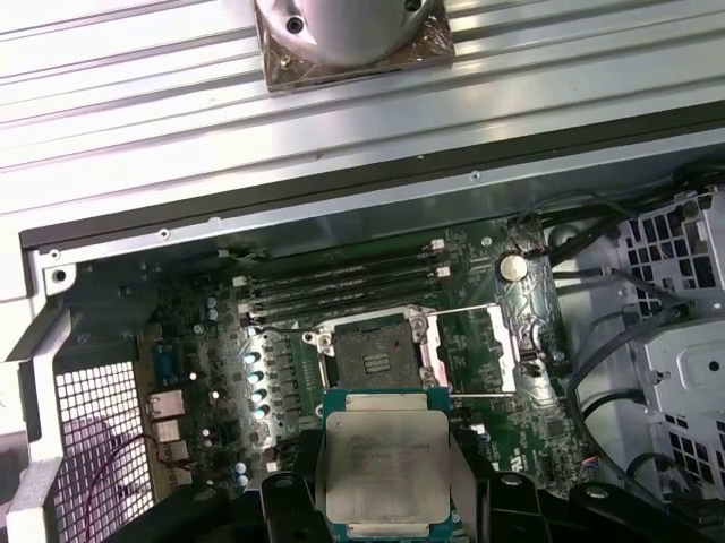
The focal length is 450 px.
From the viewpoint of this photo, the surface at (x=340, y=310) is 339 mm away.
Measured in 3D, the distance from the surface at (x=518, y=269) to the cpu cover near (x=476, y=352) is 69 mm.
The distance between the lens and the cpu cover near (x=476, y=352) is 336 mm.
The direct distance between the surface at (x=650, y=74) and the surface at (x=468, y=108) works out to 153 mm.
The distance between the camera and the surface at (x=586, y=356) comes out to 346 mm.
